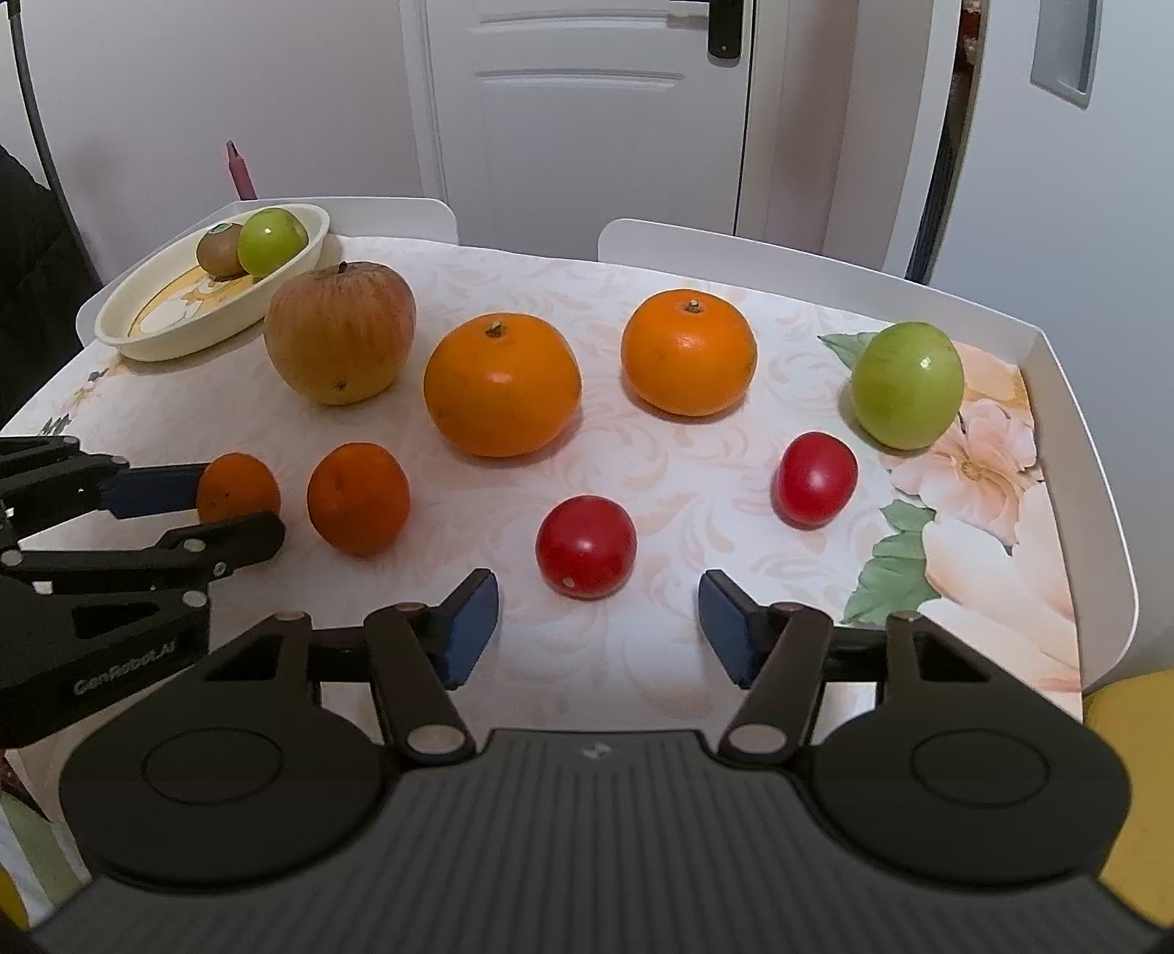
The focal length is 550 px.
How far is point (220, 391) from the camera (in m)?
0.26
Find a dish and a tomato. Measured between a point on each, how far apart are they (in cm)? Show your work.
Dish: at (219, 335), depth ~ 27.1 cm
Tomato: at (585, 547), depth ~ 16.0 cm
Difference in the image plane ~ 24.6 cm
Depth difference = 27.1 - 16.0 = 11.1 cm
Total distance = sqrt(difference in the image plane**2 + depth difference**2) = sqrt(24.6**2 + 11.1**2) = 27.0 cm
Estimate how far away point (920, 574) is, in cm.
17.2
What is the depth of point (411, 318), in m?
0.23
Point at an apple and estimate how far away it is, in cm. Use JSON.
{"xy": [338, 332], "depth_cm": 20.4}
